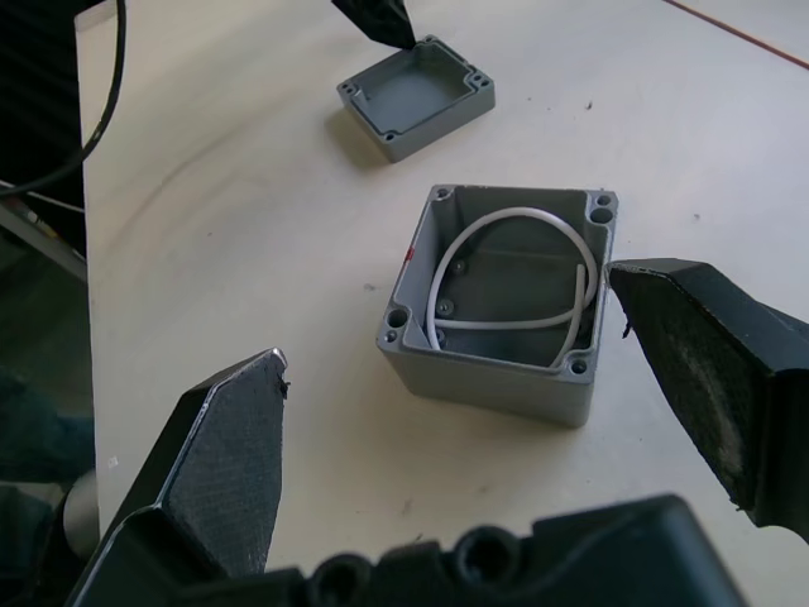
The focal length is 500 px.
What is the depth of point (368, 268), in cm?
23.5
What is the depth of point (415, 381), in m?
0.174
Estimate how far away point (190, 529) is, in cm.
6.5
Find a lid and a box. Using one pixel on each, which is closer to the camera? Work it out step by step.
Lid: pixel (417, 95), depth ≈ 29.0 cm
Box: pixel (499, 305), depth ≈ 19.4 cm
Compare the depths: 19.4 < 29.0
Answer: box
